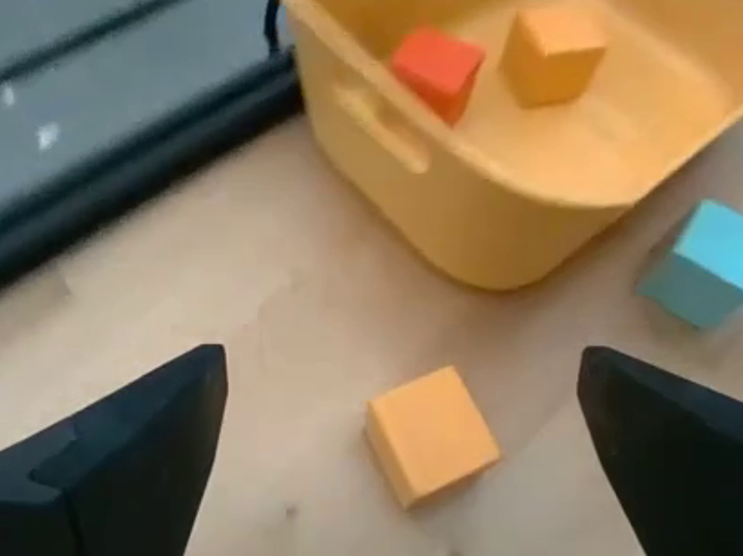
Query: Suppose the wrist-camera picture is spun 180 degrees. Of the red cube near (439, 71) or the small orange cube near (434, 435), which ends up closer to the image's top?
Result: the small orange cube
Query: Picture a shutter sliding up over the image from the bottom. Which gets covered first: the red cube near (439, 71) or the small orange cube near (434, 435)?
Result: the small orange cube
